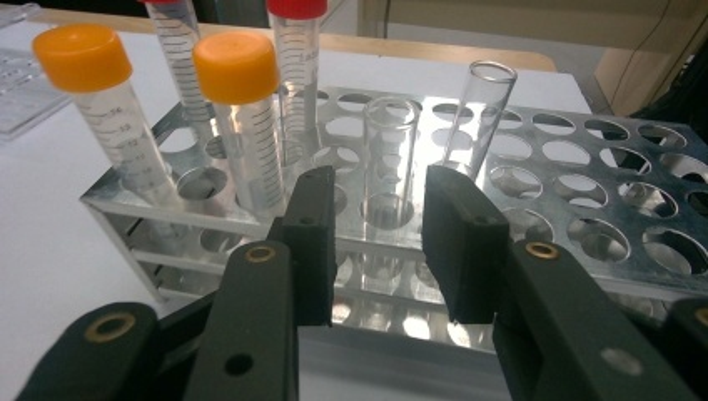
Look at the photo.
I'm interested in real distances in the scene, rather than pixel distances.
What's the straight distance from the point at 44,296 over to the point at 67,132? The distance from the point at 44,296 to the point at 67,132 is 16.1 cm.
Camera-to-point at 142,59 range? The range from the camera to the point at 142,59 is 38.2 cm.
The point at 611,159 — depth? The distance from the camera to the point at 611,159 is 15.2 cm.
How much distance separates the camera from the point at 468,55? The camera sees the point at 468,55 at a depth of 44.2 cm.
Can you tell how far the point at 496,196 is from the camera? The estimated depth of the point at 496,196 from the camera is 13.0 cm.
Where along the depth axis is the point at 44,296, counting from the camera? Seen from the camera, the point at 44,296 lies at a depth of 18.4 cm.
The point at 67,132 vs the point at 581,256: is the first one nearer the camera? No
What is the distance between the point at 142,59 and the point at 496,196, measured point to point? Straight-line distance, the point at 142,59 to the point at 496,196: 40.1 cm.
